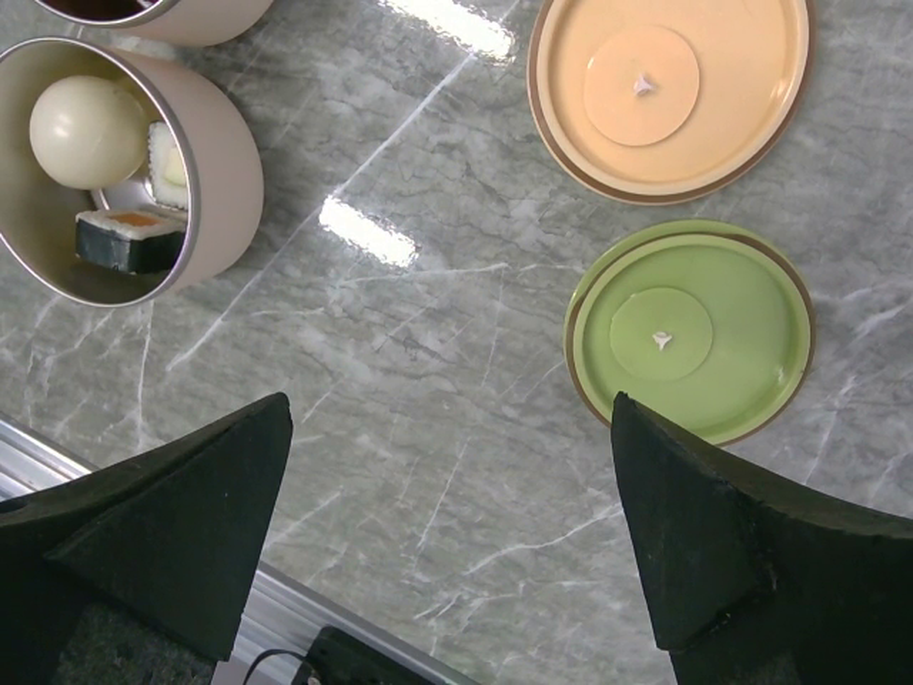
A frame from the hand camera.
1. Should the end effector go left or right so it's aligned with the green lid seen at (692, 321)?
right
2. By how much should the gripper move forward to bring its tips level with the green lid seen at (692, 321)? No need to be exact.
approx. 9 cm
